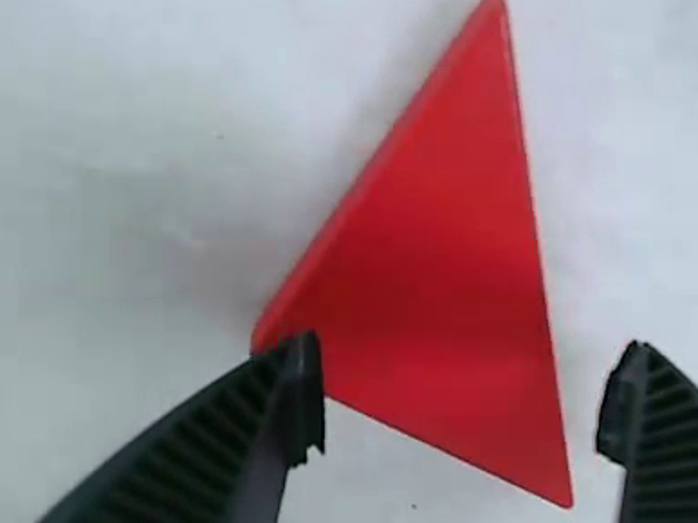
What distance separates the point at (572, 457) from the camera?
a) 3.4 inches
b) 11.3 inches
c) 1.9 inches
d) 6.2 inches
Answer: d
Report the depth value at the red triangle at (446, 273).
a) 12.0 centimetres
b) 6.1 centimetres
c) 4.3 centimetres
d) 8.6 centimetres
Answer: a
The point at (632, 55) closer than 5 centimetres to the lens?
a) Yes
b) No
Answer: b
